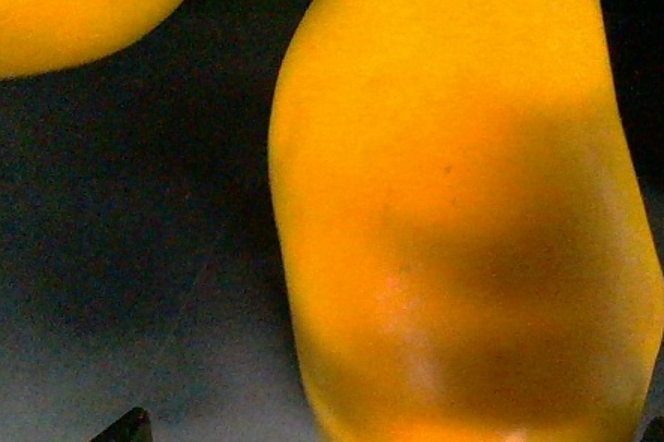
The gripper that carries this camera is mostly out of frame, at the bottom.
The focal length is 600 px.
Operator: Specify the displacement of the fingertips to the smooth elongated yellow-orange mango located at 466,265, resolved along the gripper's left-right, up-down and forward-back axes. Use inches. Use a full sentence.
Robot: Move the gripper 0.3 in to the right, 1.4 in up and 0.2 in back.
